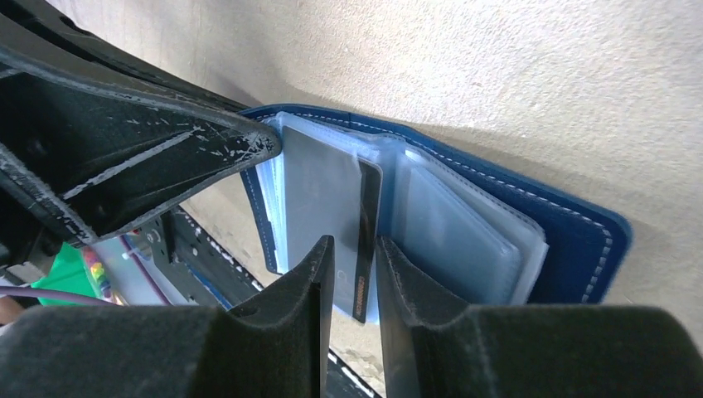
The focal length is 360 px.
Operator: How far from the tips of my gripper is the card holder at (587, 231)?
Robot: approx 8.3 centimeters
